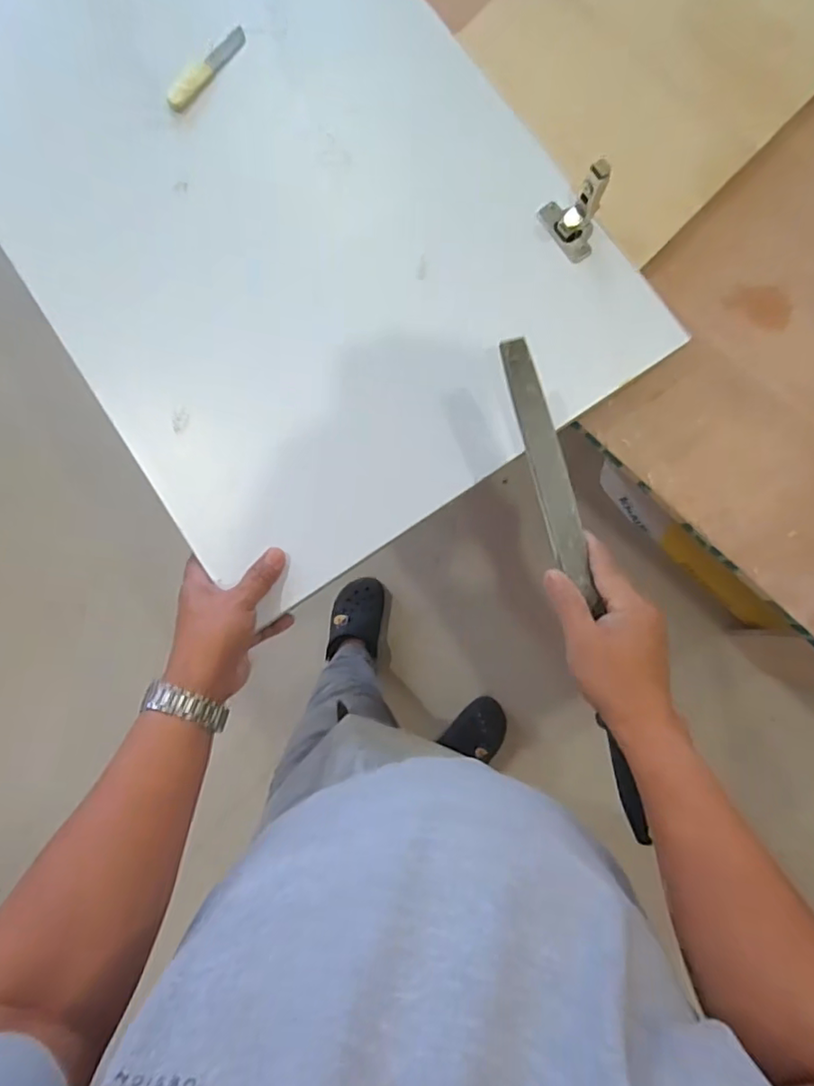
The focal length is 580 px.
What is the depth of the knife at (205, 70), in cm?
56.1
